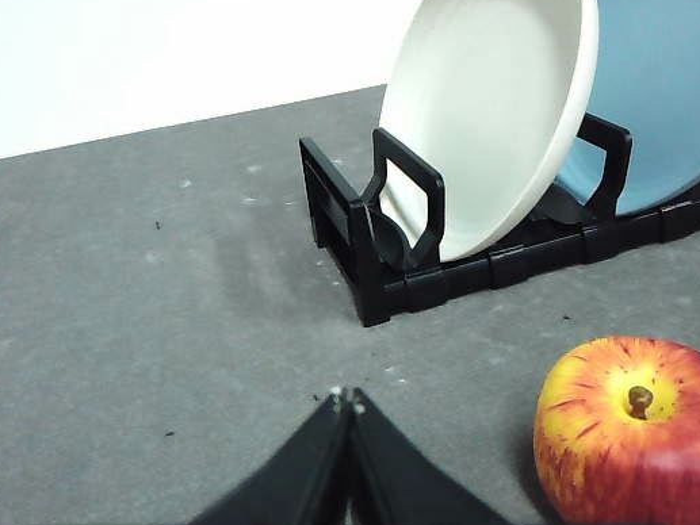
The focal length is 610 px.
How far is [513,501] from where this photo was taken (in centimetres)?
24.3

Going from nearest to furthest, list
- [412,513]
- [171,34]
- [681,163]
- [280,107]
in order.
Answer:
[412,513] < [681,163] < [171,34] < [280,107]

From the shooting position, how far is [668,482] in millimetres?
182

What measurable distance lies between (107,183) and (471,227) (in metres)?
0.394

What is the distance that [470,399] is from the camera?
0.296 meters

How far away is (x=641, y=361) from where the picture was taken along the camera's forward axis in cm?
21.4

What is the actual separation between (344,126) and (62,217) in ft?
0.984

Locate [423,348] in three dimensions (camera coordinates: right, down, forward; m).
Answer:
(0.040, 0.047, 0.334)

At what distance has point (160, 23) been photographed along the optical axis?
711 millimetres

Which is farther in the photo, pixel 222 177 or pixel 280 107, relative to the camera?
pixel 280 107

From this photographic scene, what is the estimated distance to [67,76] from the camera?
2.312 feet

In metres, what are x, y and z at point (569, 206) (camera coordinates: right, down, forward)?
(0.144, -0.037, 0.408)

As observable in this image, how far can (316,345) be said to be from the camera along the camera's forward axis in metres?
0.347

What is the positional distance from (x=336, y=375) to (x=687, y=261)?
8.98 inches

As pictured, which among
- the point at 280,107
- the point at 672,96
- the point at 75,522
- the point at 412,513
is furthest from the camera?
the point at 280,107

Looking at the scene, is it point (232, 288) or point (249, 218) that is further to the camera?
point (249, 218)

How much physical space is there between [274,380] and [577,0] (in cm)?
24.4

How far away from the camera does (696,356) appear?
21.3 centimetres

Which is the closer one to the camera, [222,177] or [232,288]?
[232,288]

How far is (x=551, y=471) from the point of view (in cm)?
20.9

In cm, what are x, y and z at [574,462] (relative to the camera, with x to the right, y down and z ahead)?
(7.3, 6.5, 19.9)

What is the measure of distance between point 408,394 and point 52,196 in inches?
17.33

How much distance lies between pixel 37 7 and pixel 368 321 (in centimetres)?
55.5
